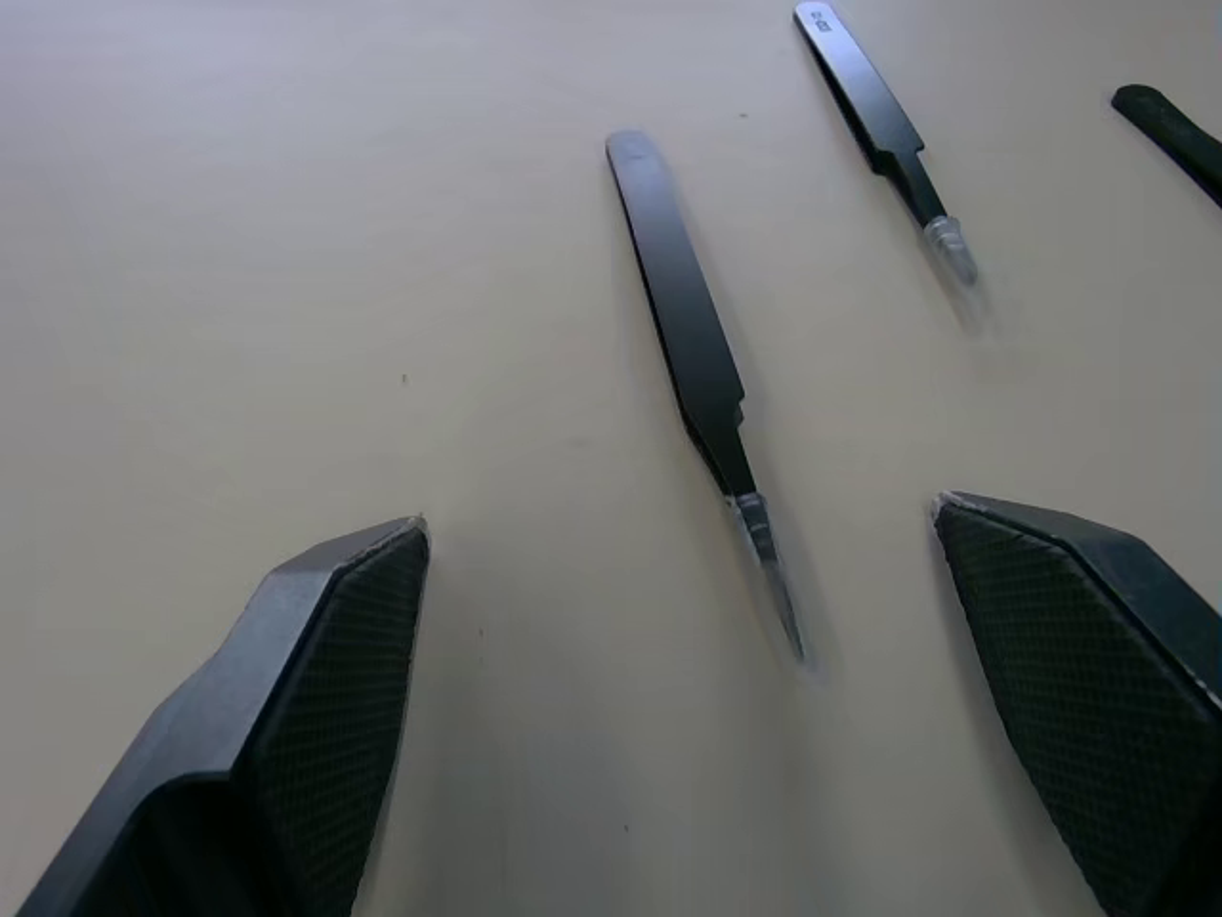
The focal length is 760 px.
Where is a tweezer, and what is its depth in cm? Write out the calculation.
Position in the image: (701, 367)
Opposite edges: (678, 408), (742, 387)
Size in pixels = sqrt((742 - 678)**2 + (408 - 387)**2) = 67 px
Actual size ~ 1.0 cm
Depth = focal length * actual size / size in pixels = 760 * 1.0 / 67 = 11.3 cm
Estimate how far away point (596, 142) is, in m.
0.146
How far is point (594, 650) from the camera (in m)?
0.096
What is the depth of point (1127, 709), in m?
0.065
